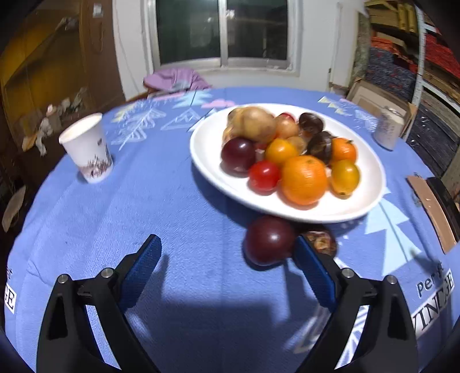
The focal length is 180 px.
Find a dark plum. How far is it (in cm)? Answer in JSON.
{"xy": [268, 238], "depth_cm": 11.5}
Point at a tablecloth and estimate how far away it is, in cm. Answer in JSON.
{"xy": [178, 200], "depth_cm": 18.1}
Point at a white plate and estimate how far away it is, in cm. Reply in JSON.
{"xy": [371, 178], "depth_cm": 16.9}
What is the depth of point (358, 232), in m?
0.144
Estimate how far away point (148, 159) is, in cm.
24.0
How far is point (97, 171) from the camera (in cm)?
20.0
